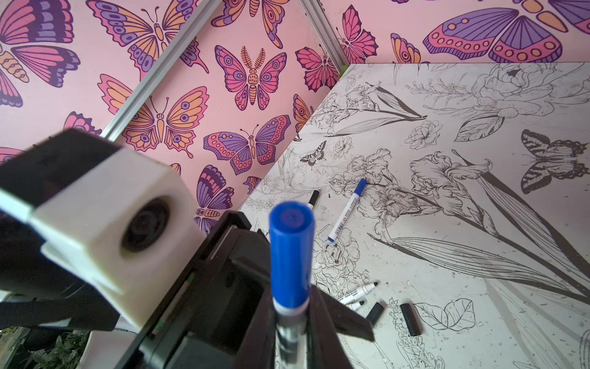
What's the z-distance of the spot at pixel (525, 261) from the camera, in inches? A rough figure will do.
10
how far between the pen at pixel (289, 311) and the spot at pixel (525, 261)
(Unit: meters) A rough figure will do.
0.33
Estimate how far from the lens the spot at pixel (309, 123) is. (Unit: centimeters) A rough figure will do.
67
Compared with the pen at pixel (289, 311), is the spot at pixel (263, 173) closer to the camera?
no
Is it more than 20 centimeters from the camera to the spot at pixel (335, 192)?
yes
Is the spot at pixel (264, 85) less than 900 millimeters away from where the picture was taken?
yes
